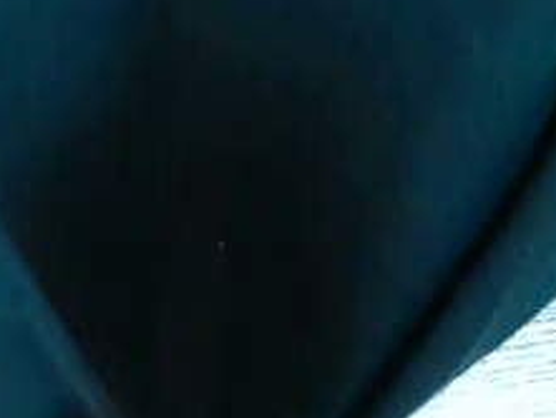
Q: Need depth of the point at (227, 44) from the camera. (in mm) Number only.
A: 200
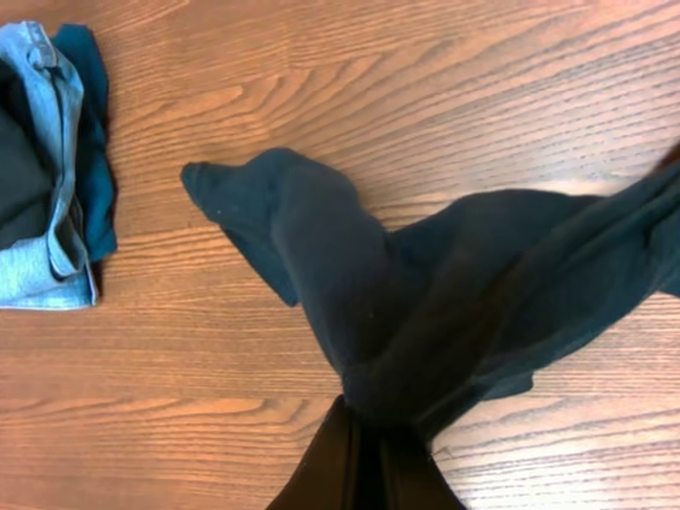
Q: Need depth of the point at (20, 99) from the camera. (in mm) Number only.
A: 391
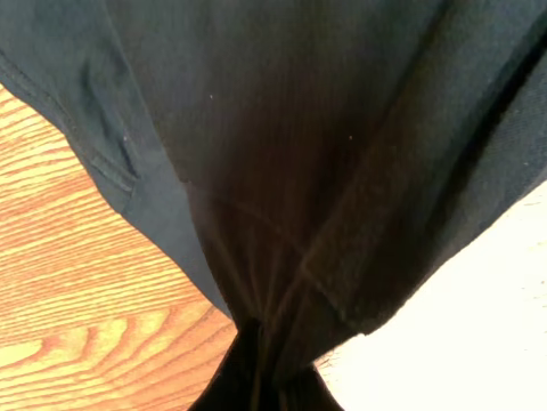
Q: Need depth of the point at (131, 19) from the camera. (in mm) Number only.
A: 172
